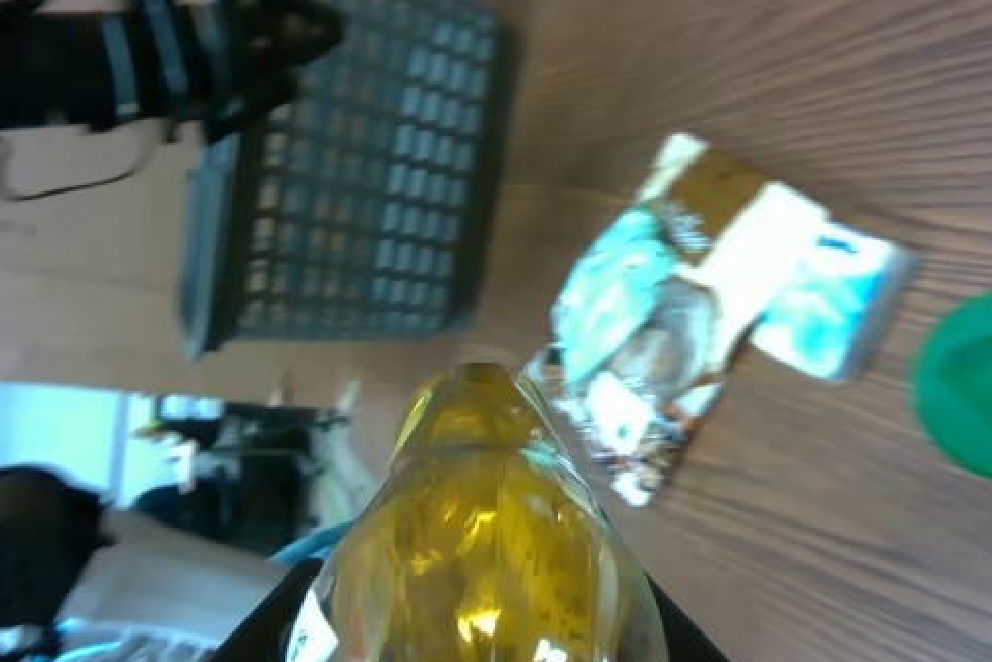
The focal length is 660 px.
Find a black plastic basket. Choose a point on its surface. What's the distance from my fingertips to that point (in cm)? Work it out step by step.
Where the fingertips would meet: pixel (485, 595), depth ≈ 9.5 cm
Black plastic basket: pixel (341, 196), depth ≈ 59.9 cm
Ahead = object depth − fingertip depth = 59.9 − 9.5 = 50.4 cm
Right of the fingertips ≈ -13.2 cm
Down from the fingertips ≈ -17.7 cm
Total distance = √(ahead² + right² + down²) = √(50.4² + (-13.2)² + (-17.7)²) = 55.0 cm
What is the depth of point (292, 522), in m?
3.48
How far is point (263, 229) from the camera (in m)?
0.56
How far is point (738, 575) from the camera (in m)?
0.40
